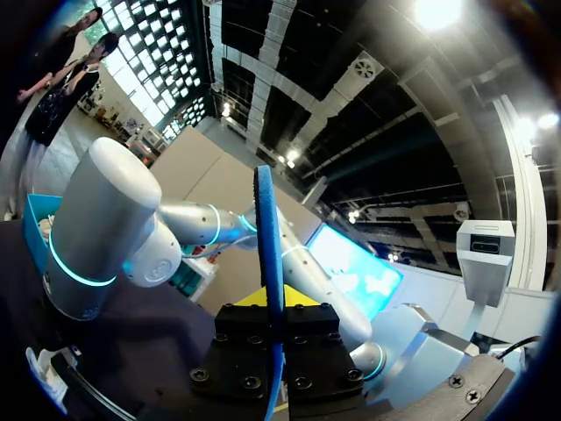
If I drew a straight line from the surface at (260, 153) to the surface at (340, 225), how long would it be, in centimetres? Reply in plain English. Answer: About 503 centimetres, straight-line.
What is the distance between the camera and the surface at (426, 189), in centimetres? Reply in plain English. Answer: About 422 centimetres from the camera.
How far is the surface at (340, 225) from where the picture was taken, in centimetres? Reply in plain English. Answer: It's about 852 centimetres away.
